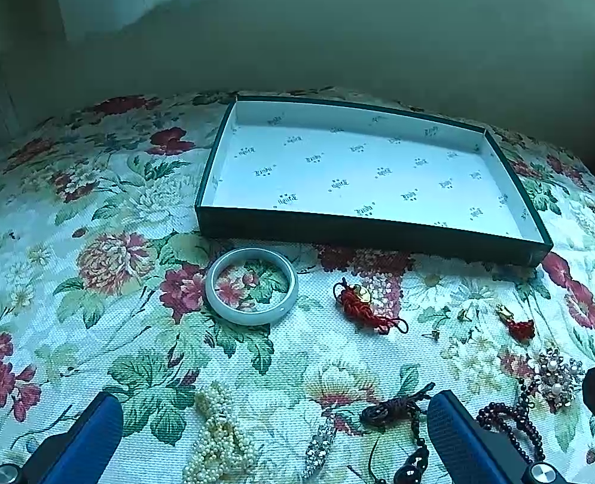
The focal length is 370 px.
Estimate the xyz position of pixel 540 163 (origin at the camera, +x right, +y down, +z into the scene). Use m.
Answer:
(0.415, -0.148, 0.522)

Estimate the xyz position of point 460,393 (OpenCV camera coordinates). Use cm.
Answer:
(11.9, 10.5, 23.1)

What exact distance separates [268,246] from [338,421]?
0.502 feet

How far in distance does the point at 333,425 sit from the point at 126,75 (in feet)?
1.967

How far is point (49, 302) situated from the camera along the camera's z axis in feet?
0.828

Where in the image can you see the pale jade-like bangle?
(251, 286)

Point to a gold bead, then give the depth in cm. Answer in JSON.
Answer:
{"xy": [363, 302], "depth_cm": 26.8}

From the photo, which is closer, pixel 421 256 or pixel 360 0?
pixel 421 256

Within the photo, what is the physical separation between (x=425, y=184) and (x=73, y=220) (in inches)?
14.58

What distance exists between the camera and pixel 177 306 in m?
0.262

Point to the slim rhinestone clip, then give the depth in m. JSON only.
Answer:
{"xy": [320, 446], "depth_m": 0.194}

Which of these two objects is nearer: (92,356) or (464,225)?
(92,356)

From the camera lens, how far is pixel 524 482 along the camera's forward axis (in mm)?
61

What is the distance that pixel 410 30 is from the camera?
20.38 inches

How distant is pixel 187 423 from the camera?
204mm

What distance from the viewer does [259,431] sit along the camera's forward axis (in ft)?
0.674

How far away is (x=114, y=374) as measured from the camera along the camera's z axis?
220 millimetres

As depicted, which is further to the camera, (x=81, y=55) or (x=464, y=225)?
(x=81, y=55)

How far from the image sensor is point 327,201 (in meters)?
0.351

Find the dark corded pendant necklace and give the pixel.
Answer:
[408,477]

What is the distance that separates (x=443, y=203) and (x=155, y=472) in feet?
1.167
